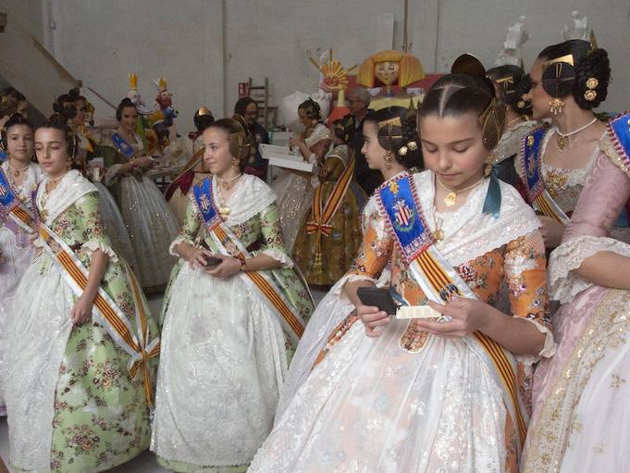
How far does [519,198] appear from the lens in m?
1.55

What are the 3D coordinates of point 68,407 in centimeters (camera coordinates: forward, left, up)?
(239, 93, -65)

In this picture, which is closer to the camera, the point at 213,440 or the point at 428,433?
the point at 428,433

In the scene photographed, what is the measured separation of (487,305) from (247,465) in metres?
1.59

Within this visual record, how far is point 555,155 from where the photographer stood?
2177mm

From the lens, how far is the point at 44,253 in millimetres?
2602

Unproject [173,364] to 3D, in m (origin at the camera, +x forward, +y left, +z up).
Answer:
(2.53, 0.56, -0.50)

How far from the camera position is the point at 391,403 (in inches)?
55.6

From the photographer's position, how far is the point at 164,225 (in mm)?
5389

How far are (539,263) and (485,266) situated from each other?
0.37ft

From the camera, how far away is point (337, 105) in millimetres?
5752

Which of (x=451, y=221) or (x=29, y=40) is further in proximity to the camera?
(x=29, y=40)

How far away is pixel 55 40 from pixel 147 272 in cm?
547

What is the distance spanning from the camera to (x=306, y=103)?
5.71 m

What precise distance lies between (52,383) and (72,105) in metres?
2.93

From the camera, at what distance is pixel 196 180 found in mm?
2775

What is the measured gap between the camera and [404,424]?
1.38 metres

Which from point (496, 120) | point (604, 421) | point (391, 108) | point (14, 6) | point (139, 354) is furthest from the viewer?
point (14, 6)

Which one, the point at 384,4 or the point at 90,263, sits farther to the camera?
the point at 384,4

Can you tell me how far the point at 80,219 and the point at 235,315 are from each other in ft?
2.34

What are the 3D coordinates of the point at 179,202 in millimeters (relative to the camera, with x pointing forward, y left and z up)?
(5517, 1149, 280)

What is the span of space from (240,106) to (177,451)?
11.2 feet

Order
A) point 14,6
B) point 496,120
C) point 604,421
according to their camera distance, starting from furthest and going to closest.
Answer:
1. point 14,6
2. point 496,120
3. point 604,421
